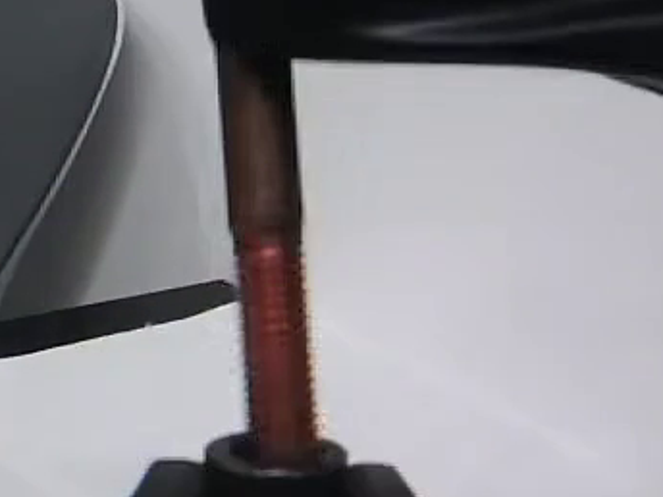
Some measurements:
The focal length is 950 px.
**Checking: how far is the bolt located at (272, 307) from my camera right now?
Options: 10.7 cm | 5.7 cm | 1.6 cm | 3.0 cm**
10.7 cm

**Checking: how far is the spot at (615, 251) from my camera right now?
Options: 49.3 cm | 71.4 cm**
71.4 cm

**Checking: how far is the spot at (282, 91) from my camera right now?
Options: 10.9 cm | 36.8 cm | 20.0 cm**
10.9 cm

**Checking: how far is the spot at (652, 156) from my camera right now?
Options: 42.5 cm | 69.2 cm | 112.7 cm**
69.2 cm

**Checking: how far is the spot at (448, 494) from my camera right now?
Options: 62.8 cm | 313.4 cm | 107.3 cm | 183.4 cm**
62.8 cm

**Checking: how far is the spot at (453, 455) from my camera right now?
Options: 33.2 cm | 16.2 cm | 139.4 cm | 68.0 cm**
68.0 cm

